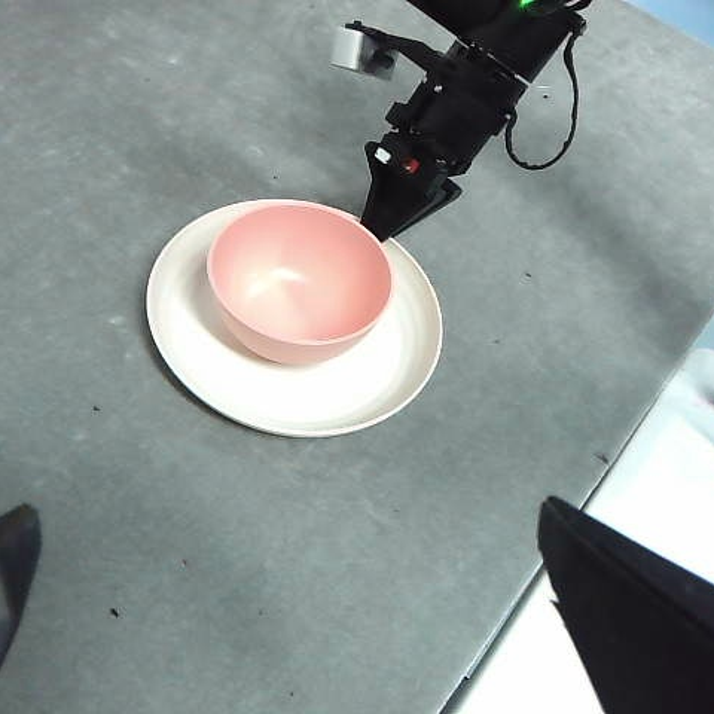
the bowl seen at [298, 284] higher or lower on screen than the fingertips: Higher
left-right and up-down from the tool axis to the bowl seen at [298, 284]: 3 mm right and 50 mm down
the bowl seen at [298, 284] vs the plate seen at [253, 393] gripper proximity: The plate
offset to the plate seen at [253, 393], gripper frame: 26 mm left, 101 mm down and 289 mm forward
